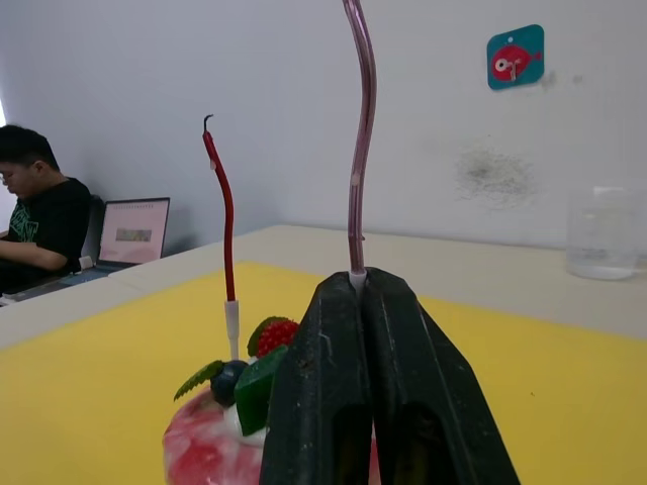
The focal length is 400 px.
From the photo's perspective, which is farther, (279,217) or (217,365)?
(279,217)

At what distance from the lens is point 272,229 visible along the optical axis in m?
0.848

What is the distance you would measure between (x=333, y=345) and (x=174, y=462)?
0.297 feet

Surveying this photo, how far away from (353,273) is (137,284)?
0.559 meters

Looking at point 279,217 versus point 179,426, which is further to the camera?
point 279,217

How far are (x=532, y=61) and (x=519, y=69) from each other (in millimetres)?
18

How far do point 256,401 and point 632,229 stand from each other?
0.492 metres

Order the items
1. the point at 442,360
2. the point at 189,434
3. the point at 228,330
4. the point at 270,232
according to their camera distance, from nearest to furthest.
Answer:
the point at 442,360, the point at 189,434, the point at 228,330, the point at 270,232

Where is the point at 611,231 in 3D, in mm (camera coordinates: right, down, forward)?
(325, -10, 441)

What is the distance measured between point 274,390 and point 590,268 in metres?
0.496

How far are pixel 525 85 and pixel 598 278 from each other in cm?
27.7

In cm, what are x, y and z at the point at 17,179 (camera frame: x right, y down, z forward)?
(-95.0, -18.8, 118.4)

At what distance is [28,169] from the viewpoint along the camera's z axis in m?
1.188

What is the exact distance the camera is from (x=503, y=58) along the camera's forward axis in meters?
0.544

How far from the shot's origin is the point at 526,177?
22.22 inches

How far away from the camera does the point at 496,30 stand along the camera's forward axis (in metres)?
0.541

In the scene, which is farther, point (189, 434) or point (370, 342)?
point (189, 434)

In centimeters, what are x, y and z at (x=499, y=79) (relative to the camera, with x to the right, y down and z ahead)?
(24.9, -23.0, 55.5)

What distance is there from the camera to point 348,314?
73 mm

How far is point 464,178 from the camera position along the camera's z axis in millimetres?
622

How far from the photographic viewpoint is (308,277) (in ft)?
1.558

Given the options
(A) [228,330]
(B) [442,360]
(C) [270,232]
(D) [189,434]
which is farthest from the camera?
(C) [270,232]

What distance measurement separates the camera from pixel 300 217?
86.0 centimetres
